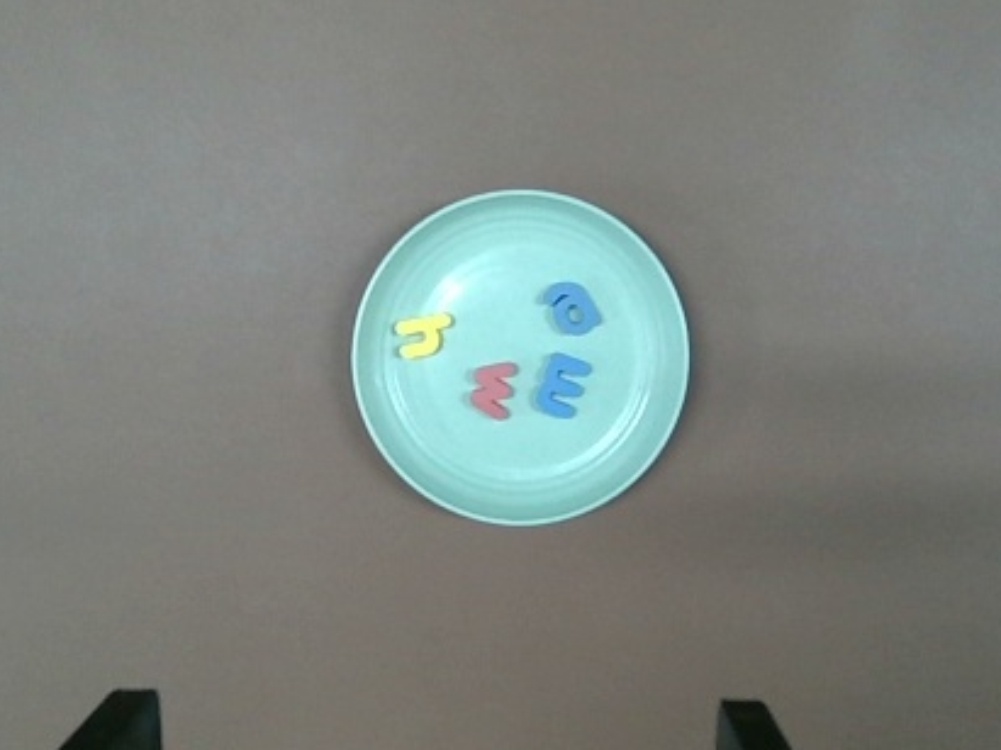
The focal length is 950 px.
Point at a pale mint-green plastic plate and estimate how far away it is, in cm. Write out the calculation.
Pixel: (527, 459)
Endpoints: (354, 357), (688, 357)
Apparent span = 688 − 354 = 334 px
Physical span ≈ 20.0 cm
Distance = focal length × physical span ÷ apparent span = 950 × 20.0 ÷ 334 = 56.9 cm
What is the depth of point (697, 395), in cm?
58.9
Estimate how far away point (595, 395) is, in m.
0.59
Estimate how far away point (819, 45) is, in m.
0.56
